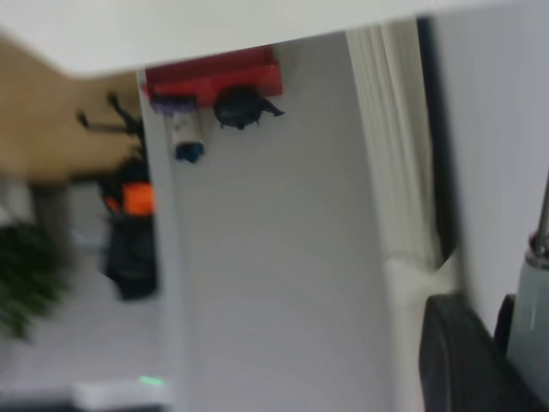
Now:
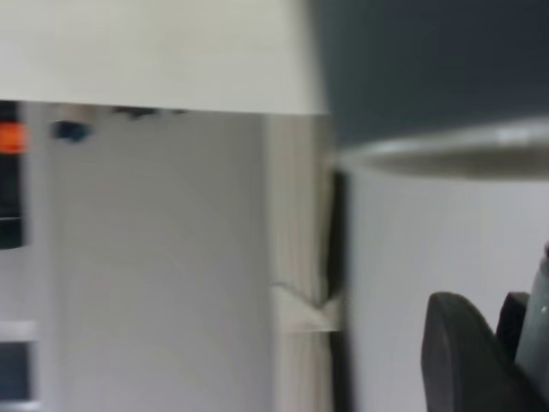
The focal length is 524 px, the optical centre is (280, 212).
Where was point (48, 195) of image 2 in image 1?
[175, 213]
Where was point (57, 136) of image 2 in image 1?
[178, 156]
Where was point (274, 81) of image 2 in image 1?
out of view
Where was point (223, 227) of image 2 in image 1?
[334, 216]
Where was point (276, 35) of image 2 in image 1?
out of view
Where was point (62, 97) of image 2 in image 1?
[168, 48]
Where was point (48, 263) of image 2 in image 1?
[184, 274]
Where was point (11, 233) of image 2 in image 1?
[151, 282]
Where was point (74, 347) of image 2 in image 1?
[217, 349]
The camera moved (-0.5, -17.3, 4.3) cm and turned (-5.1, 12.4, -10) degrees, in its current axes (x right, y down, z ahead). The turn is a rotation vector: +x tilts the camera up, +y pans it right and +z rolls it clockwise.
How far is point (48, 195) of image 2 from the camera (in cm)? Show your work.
Match in image 1: (175, 213)
Lens distortion: small
Without the rotation = (175, 213) rotated by (5.1, -12.4, 10) degrees = (55, 135)
Disparity in y = 135 − 195 = -60 px
Pixels from centre = 135 − 212 = -77 px
Depth = (focal length × move down − pixels from centre × move ahead) / disparity = (524 × (-17.3) − (-77) × 4.3) / (-60) = (-9065.2 − (-331.1)) / (-60) = -8734.1 / (-60) = 145.6 cm
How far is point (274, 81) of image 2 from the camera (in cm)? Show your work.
Match in image 1: out of view, so can't triangulate
Depth by eye ≈ 46.7 cm
